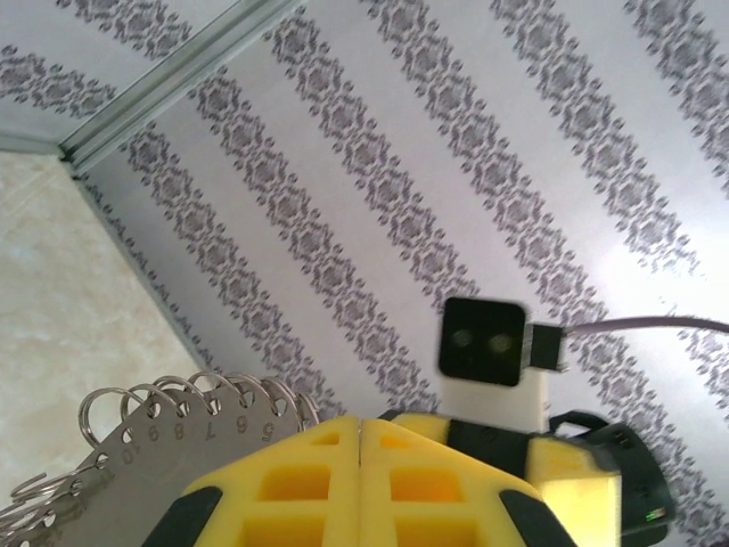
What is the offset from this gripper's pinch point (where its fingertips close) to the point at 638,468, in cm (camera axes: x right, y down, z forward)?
(15.3, 7.1, 14.9)

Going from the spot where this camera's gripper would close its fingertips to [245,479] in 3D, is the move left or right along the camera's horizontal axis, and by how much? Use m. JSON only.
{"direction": "left", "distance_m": 0.017}

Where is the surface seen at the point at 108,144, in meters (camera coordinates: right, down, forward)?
(-0.365, -0.196, 0.653)

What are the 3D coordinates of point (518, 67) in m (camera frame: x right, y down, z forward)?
(0.212, -0.274, 0.583)

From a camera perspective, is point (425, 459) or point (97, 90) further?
point (97, 90)

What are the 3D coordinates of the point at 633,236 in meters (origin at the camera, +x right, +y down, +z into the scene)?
(0.375, -0.055, 0.602)

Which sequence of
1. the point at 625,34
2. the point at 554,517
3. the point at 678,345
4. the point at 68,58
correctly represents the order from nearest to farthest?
1. the point at 554,517
2. the point at 68,58
3. the point at 625,34
4. the point at 678,345

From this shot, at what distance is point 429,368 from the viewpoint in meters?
0.666

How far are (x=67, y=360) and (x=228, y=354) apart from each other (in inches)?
11.21

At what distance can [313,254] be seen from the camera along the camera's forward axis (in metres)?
0.658

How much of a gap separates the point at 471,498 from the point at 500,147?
60.5 centimetres

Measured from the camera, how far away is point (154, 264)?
68.7 centimetres

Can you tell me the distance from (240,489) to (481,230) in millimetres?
600

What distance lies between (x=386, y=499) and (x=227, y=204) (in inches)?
25.36

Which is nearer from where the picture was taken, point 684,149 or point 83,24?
point 83,24

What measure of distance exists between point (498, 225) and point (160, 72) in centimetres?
51.2

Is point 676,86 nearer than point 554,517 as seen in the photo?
No

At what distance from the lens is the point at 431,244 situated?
63.6cm

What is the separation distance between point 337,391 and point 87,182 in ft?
1.629

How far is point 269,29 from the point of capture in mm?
610

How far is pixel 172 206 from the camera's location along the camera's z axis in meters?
0.670

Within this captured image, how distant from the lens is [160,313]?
594 mm

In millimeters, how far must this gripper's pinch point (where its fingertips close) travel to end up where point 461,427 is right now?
125

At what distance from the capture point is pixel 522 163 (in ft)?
1.980

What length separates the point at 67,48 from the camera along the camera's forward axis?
48.6 centimetres

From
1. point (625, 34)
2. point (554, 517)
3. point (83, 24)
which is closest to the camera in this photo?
point (554, 517)

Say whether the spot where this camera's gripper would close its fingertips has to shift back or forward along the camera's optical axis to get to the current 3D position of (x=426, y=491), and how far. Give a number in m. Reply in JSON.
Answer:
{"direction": "back", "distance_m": 0.020}
